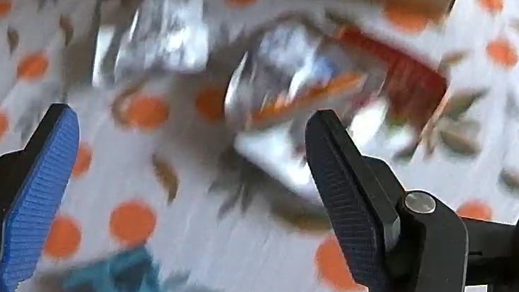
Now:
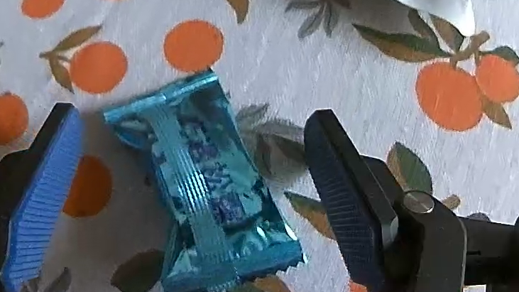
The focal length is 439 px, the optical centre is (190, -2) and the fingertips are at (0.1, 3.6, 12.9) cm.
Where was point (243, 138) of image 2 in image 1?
out of view
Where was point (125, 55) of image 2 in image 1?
[79, 228]
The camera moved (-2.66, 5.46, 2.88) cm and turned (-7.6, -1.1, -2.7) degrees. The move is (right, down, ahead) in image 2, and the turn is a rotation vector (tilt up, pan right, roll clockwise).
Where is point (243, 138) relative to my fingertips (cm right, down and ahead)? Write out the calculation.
In image 1: out of view, so can't triangulate
Estimated depth ≈ 12.8 cm
Right of the camera = (x - centre x) · depth / focal length = (243 - 190) · 12.8 / 439 = 1.5 cm
Down from the camera = (y - centre y) · depth / focal length = (138 - (-2)) · 12.8 / 439 = 4.1 cm
From the fingertips = (right, down, depth) - fingertips = (1.5, 4.1, 12.8) - (0.1, 3.6, 12.9) = (1.4, 0.5, -0.1) cm
Is that point where the fingertips would close? yes
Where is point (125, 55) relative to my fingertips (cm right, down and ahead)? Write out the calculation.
In image 1: (79, 228)
Lens distortion: too large to triangulate
Estimated depth ≈ 15.2 cm
Right of the camera = (x - centre x) · depth / focal length = (125 - 190) · 15.2 / 439 = -2.3 cm
Down from the camera = (y - centre y) · depth / focal length = (55 - (-2)) · 15.2 / 439 = 2.0 cm
From the fingertips = (right, down, depth) - fingertips = (-2.3, 2.0, 15.2) - (0.1, 3.6, 12.9) = (-2.4, -1.6, 2.3) cm
Is that point where the fingertips would close? no
